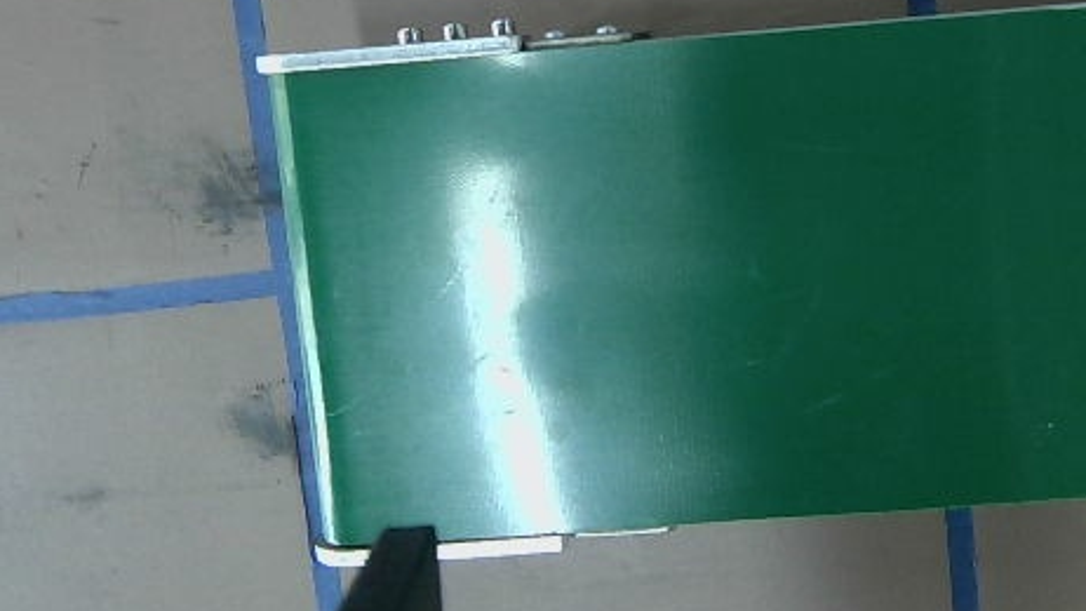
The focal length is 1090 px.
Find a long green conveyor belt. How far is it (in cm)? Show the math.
Position in the image: (861, 271)
Opposite edges: (843, 26), (884, 511)
Span in the image = sqrt((884 - 843)^2 + (511 - 26)^2) = 487 px
Actual span: about 14.9 cm
Distance from the camera = focal length * actual span / span in the image = 1090 * 14.9 / 487 = 33.3 cm
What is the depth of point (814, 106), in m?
0.325
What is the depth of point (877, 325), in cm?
33.0
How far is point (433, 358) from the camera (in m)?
0.335
